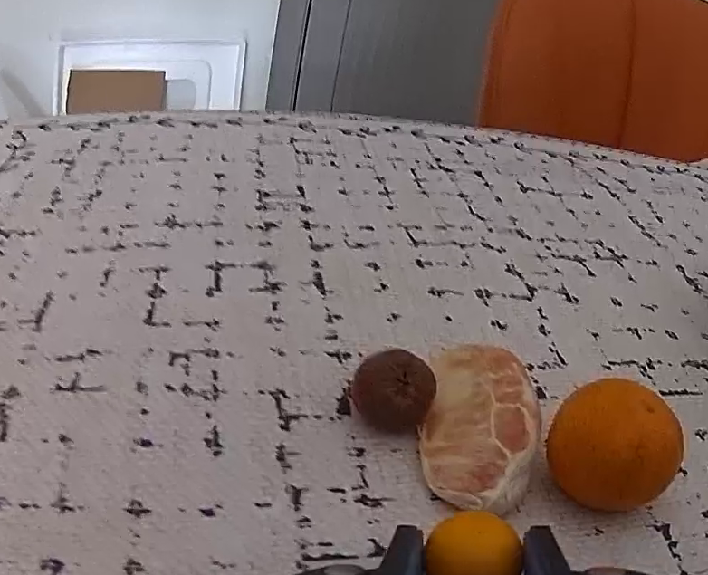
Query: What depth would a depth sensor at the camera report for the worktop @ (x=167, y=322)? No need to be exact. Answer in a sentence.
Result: It's roughly 240mm from the lens.
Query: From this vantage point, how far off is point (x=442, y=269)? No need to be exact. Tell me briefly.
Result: 293mm.
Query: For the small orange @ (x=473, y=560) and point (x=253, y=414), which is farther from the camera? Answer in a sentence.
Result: Point (x=253, y=414) is the more distant one.
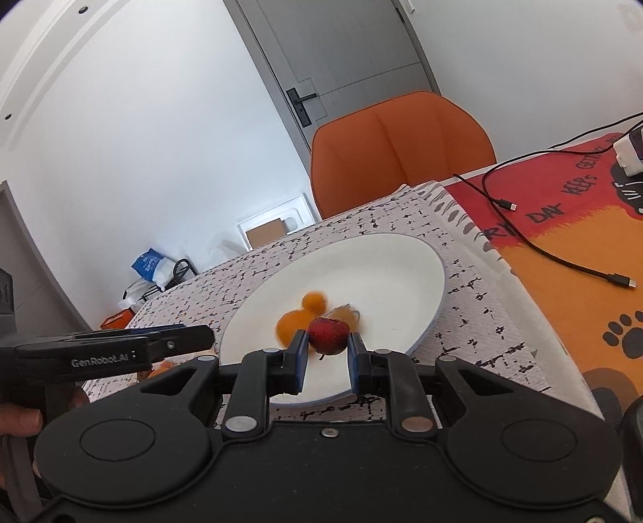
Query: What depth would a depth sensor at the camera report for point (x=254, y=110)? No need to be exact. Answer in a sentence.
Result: It's roughly 1506mm from the lens.
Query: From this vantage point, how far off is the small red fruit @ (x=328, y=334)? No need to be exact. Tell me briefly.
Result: 131mm.
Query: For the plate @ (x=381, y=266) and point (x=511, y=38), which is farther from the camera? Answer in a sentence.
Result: Point (x=511, y=38) is the more distant one.
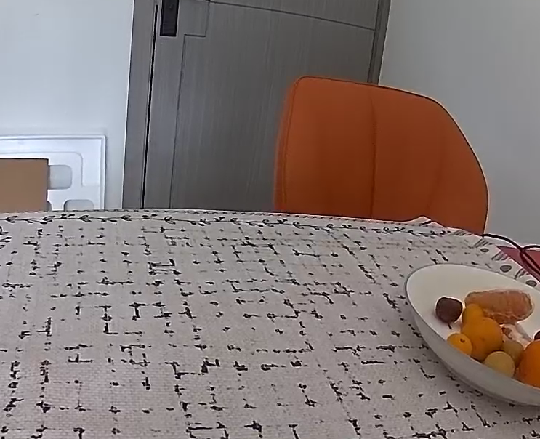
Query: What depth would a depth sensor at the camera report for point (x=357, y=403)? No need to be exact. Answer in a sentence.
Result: It's roughly 360mm from the lens.
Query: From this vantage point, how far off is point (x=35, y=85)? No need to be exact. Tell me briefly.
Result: 1626mm.
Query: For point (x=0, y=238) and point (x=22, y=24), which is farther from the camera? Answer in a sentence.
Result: Point (x=22, y=24) is the more distant one.
